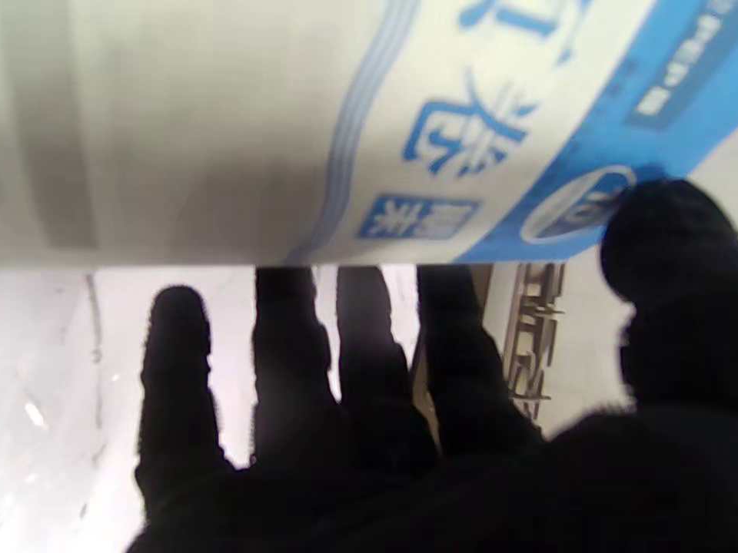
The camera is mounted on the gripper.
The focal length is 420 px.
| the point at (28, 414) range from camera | 14 centimetres |
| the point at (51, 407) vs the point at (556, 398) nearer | The point at (51, 407) |
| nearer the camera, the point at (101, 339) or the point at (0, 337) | The point at (0, 337) |
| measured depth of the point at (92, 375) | 16 centimetres |
